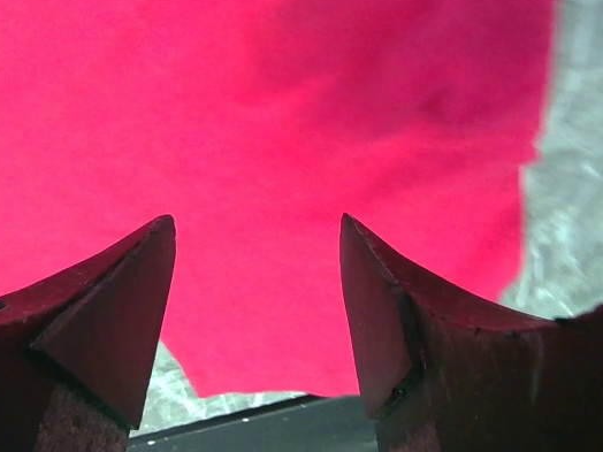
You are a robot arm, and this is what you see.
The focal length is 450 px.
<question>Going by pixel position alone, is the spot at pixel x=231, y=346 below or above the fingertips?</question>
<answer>below</answer>
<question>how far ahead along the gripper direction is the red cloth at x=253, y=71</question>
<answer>2.6 in</answer>
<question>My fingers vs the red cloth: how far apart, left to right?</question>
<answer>0.1 in to the left</answer>
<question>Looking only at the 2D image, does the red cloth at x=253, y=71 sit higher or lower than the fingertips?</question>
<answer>higher</answer>
